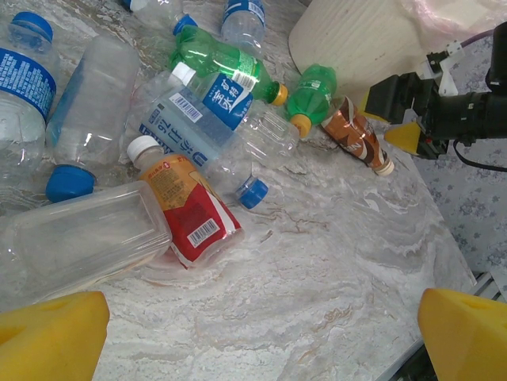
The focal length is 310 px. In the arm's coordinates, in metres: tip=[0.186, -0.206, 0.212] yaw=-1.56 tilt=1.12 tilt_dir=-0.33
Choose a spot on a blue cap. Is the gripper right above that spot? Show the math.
Blue cap: at (69, 182)
Spot straight below the gripper: (113, 355)
Offset right in the image ≈ -0.066 m
Offset up in the image ≈ 0.108 m
Image right, in the arm's axes = (cos(yaw), sin(yaw)) = (cos(-1.56), sin(-1.56)) = (0.011, -1.000)
Image up, in the arm's axes = (-sin(yaw), cos(yaw)) = (1.000, 0.011)
Move = offset right · image right + offset up · image up = -0.066 · (0.011, -1.000) + 0.108 · (1.000, 0.011) = (0.107, 0.067) m
Target = tip + move = (0.186, -0.206) + (0.107, 0.067) = (0.293, -0.139) m
Distance to move = √(0.107² + 0.067²) = 0.126 m
Lined up (within 0.02 m)? 0.126 ≥ 0.02, so no
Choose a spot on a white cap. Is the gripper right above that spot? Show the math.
White cap: at (185, 73)
Spot straight below the gripper: (113, 355)
Offset right in the image ≈ -0.001 m
Offset up in the image ≈ 0.268 m
Image right, in the arm's axes = (cos(yaw), sin(yaw)) = (cos(-1.56), sin(-1.56)) = (0.011, -1.000)
Image up, in the arm's axes = (-sin(yaw), cos(yaw)) = (1.000, 0.011)
Move = offset right · image right + offset up · image up = -0.001 · (0.011, -1.000) + 0.268 · (1.000, 0.011) = (0.268, 0.004) m
Target = tip + move = (0.186, -0.206) + (0.268, 0.004) = (0.454, -0.202) m
Distance to move = √(0.268² + 0.004²) = 0.268 m
Lined up (within 0.02 m)? 0.268 ≥ 0.02, so no
